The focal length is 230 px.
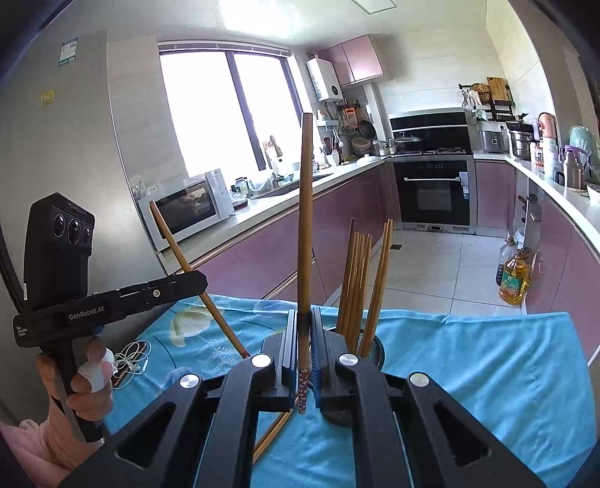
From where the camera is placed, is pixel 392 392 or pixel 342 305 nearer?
pixel 392 392

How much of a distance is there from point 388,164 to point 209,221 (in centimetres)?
185.0

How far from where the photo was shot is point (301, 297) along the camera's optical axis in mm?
126

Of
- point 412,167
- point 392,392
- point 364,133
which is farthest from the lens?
point 364,133

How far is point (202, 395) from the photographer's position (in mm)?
63

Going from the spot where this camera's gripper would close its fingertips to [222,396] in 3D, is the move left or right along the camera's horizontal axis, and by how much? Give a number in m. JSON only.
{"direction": "left", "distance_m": 0.026}

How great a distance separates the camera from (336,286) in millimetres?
1560

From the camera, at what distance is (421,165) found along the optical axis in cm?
183.7

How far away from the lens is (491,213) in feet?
5.19

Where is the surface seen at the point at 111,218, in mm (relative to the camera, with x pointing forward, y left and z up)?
(468, 521, 114)

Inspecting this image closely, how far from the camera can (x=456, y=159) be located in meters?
1.58

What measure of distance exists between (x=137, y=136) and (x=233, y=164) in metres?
0.81

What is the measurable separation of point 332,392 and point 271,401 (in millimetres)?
21

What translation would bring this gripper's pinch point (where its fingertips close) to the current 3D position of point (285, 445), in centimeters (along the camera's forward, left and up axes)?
(8.6, 2.0, -19.1)

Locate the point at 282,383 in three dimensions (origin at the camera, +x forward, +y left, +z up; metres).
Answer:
(0.072, 0.006, -0.043)

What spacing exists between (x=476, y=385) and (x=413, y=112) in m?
2.67

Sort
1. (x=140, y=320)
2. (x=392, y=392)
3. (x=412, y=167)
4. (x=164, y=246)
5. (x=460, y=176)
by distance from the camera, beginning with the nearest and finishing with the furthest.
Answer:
(x=392, y=392) < (x=140, y=320) < (x=164, y=246) < (x=460, y=176) < (x=412, y=167)

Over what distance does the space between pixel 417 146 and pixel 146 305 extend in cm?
255.2

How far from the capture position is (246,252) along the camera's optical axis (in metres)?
0.97

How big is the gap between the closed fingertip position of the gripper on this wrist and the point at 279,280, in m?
1.02

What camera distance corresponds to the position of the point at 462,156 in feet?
5.00

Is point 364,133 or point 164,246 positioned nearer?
point 164,246

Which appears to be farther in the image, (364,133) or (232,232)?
(364,133)

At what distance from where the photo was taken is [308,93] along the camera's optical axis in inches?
77.44

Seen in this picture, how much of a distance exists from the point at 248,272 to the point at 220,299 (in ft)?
1.37

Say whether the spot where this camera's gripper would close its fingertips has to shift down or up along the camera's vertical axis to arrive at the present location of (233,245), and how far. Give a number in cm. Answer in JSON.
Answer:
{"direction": "up", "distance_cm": 9.5}

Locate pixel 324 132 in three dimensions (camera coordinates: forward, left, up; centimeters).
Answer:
(212.9, -24.0, 132.1)
